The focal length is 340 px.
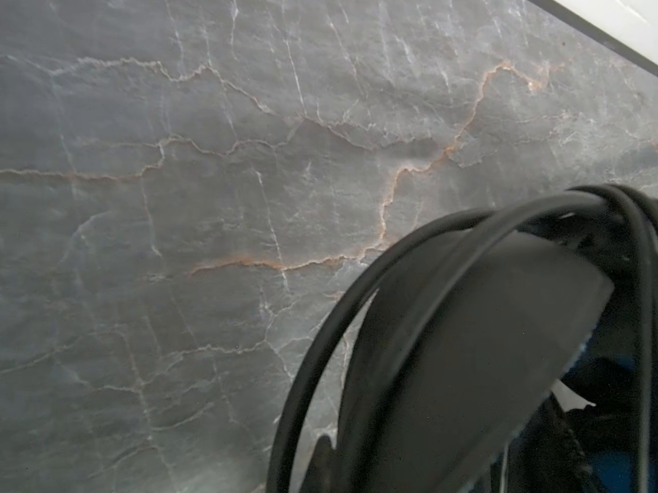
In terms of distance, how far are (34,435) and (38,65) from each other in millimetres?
100

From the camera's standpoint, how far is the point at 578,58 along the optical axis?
0.252 m

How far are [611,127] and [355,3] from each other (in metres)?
0.237

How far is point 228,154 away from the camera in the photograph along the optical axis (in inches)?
5.02

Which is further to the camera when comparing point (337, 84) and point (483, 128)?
point (483, 128)

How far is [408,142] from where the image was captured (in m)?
0.166

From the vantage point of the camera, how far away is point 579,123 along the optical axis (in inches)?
9.49

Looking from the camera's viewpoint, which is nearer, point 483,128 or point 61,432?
point 61,432

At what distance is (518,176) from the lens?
0.201 meters

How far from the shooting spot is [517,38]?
0.718ft

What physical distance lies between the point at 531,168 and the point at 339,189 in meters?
0.140

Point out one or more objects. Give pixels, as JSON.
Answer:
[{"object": "headband", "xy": [465, 343]}]

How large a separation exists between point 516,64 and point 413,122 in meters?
0.105

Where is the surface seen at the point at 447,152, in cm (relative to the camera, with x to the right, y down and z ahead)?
(6.3, -4.6, 17.7)

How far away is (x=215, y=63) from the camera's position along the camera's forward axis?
13.0cm

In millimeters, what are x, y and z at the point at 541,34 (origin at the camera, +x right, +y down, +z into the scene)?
(149, -138, 233)

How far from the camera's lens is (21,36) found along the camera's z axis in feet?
0.348

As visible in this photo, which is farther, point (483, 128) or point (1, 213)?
point (483, 128)
